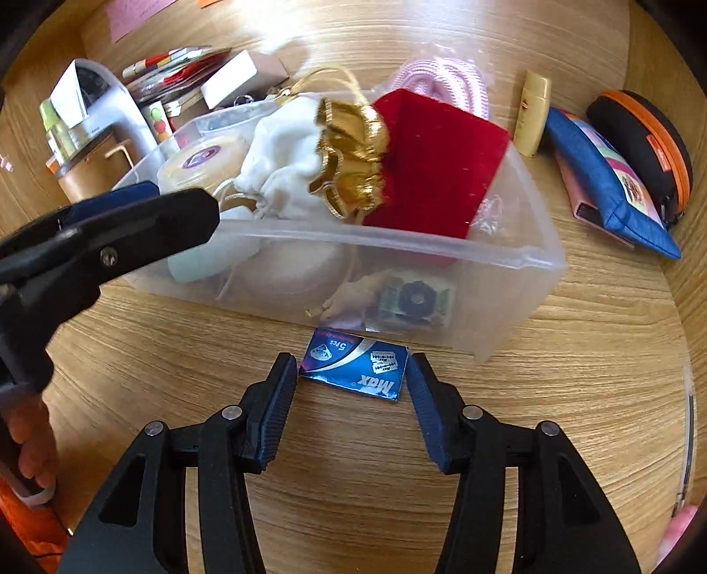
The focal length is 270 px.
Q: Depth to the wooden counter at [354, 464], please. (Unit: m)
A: It's about 0.103 m away.
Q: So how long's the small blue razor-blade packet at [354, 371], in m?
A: It comes to about 0.048 m.
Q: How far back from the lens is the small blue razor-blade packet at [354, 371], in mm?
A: Depth: 121 mm.
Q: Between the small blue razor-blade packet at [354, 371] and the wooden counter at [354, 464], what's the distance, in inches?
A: Around 1.7 in, point to point.
